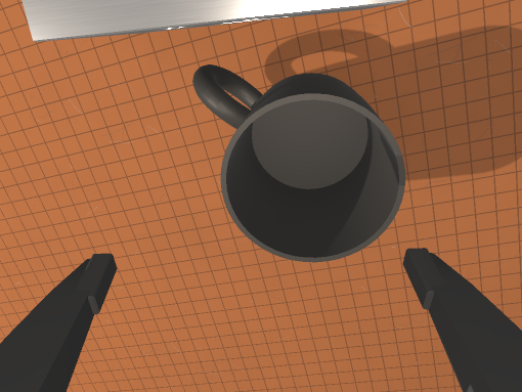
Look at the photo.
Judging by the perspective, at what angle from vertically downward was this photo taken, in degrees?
25
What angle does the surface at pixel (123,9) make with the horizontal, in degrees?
0
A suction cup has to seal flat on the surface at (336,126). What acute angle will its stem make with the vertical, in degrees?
0
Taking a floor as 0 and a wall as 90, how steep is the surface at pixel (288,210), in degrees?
89
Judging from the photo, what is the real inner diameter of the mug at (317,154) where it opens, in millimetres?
68
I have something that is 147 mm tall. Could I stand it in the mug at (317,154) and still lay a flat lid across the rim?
No.
